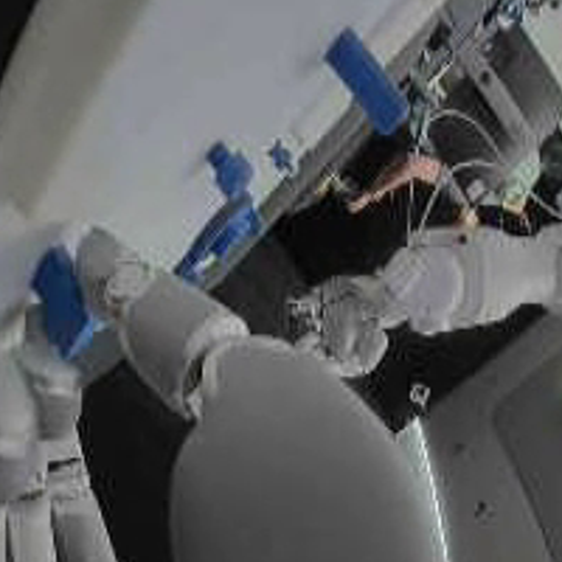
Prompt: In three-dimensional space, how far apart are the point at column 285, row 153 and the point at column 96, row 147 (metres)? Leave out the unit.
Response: 0.211

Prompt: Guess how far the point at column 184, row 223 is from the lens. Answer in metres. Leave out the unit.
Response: 0.230

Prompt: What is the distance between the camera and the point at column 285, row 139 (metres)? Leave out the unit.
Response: 0.292

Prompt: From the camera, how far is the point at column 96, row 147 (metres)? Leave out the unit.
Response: 0.070

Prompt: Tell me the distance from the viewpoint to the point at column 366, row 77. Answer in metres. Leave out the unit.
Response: 0.158

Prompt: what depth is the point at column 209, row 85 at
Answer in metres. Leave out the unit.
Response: 0.094

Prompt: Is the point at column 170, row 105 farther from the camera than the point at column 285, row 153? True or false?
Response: False

